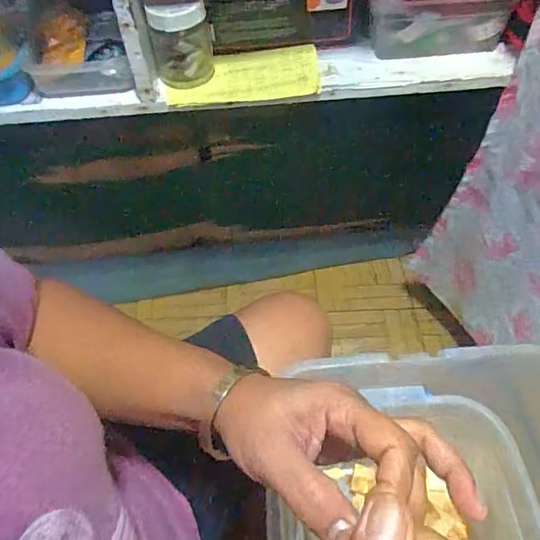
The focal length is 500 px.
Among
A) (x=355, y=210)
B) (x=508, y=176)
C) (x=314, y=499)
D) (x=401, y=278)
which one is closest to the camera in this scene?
(x=314, y=499)

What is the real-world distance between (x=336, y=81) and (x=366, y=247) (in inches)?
22.84

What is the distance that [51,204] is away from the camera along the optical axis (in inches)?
45.07

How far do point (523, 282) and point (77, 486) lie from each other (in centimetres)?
79.3

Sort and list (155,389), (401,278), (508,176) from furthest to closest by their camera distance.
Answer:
(401,278) → (508,176) → (155,389)

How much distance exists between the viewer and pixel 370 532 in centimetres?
17.7

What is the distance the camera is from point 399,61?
0.661 meters

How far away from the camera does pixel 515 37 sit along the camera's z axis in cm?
63.8

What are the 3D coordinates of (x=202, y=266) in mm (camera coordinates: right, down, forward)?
(-179, -14, 1332)

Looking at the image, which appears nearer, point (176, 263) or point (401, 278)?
point (401, 278)

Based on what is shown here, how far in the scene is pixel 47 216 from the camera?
3.842 feet

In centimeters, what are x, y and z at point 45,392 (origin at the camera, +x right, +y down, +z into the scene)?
(-12.4, 6.6, 28.6)

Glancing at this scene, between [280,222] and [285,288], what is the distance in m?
0.191

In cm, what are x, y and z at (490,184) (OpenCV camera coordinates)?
(33.1, -12.9, 74.4)

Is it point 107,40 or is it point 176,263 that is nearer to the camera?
point 107,40

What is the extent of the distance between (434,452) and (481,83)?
0.542 meters

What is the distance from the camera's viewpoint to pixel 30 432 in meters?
0.265

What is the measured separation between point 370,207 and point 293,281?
1.279 feet

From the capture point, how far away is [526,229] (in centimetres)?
76.6

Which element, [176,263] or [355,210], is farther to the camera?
[176,263]

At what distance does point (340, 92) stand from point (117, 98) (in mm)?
295

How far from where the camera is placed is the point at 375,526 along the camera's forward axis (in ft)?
0.582

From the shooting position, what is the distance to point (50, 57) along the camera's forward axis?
0.619 meters
